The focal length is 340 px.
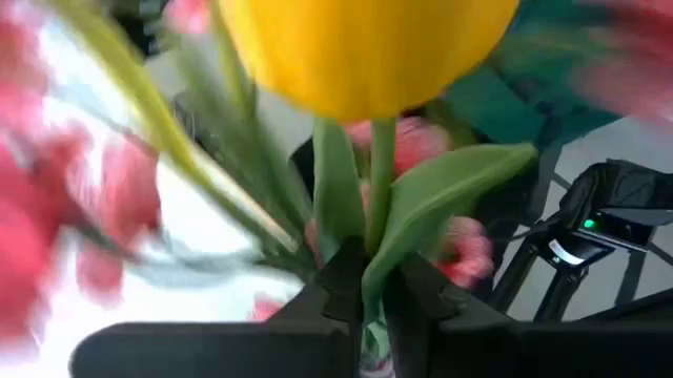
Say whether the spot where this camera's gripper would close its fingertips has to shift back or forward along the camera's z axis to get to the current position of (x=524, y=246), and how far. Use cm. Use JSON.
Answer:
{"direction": "forward", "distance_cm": 33.0}

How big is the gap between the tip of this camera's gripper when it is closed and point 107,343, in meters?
0.082

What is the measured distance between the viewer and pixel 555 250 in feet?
1.366

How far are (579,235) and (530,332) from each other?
0.447m

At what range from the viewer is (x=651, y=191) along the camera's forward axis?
0.359 metres

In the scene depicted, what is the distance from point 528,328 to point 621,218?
45.5 cm

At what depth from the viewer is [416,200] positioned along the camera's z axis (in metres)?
0.090

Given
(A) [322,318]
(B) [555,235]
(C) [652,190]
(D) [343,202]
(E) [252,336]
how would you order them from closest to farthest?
(E) [252,336]
(A) [322,318]
(D) [343,202]
(C) [652,190]
(B) [555,235]

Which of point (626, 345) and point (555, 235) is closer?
point (626, 345)

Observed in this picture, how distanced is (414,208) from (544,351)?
55mm

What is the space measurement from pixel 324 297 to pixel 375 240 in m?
0.037

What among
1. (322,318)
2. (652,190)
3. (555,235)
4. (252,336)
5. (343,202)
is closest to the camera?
(252,336)

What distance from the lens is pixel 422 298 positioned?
2.58 inches

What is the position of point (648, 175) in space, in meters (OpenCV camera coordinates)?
(0.335, -0.018, 0.366)

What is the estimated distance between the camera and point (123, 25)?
2.349 feet

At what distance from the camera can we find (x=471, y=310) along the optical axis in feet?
0.202

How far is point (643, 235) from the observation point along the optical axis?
1.235 ft

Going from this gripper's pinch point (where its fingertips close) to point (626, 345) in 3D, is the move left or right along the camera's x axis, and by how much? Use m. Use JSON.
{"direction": "right", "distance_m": 0.020}

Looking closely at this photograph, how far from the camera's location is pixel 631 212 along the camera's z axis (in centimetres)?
36.8

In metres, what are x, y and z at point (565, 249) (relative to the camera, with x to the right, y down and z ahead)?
(0.274, 0.069, 0.409)

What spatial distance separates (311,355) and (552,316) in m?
0.476

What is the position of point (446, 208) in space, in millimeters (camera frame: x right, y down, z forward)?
(27, 4, 87)

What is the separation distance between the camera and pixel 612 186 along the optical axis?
0.380 meters

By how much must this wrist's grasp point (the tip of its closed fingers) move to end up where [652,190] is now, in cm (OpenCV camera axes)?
(32.3, -2.1, 24.9)

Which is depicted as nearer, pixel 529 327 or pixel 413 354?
pixel 529 327

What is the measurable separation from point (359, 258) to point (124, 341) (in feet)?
0.196

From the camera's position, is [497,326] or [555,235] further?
[555,235]
